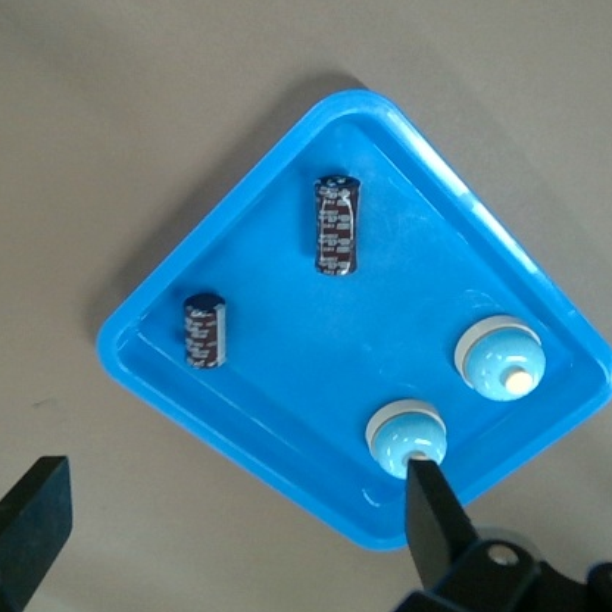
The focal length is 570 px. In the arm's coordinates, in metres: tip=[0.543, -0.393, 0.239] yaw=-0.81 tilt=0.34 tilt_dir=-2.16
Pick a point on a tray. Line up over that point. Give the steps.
Tray: pixel (284, 356)
Where the gripper would land: (229, 233)
Offset right in the picture ≈ 0.037 m
Offset up in the picture ≈ -0.113 m
Picture right, in the arm's axes = (cos(yaw), sin(yaw)) = (cos(-0.81), sin(-0.81)) = (0.689, -0.724)
Picture up, in the arm's axes = (-sin(yaw), cos(yaw)) = (0.724, 0.689)
Move = offset right × picture right + offset up × picture up = 0.037 × (0.689, -0.724) + (-0.113) × (0.724, 0.689) = (-0.056, -0.105) m
Goal = tip + move = (0.543, -0.393) + (-0.056, -0.105) = (0.487, -0.498) m
Length of the move = √((-0.056)² + (-0.105)²) = 0.119 m
Lined up before moving (within 0.02 m)? 0.119 ≥ 0.02, so no
